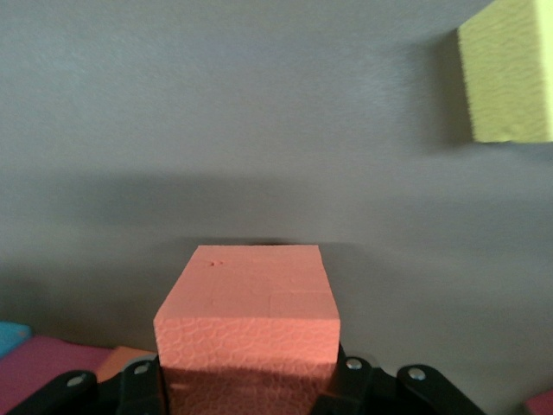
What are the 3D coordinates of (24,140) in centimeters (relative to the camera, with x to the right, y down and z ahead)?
(-15.1, -4.1, 19.7)

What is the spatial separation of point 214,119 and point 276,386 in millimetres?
137

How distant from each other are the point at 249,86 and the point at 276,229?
0.081m

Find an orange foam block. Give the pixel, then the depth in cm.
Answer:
[249, 324], 10.4 cm

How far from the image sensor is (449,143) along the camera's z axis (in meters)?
0.178

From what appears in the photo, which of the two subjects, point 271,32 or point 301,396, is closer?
point 301,396

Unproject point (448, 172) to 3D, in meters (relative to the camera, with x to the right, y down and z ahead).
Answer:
(0.092, -0.020, 0.181)

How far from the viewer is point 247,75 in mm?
179

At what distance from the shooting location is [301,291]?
0.395 feet

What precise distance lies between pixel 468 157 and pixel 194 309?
6.27 inches

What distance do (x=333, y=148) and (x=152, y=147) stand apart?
103mm

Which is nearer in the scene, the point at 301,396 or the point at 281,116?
the point at 301,396

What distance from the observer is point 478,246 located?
0.188m

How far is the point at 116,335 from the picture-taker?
8.66 inches

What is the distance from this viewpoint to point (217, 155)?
0.621 feet

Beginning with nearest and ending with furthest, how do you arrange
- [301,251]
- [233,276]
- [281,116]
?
[233,276], [301,251], [281,116]

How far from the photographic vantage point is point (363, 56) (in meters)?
0.173

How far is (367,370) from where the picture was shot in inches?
4.34
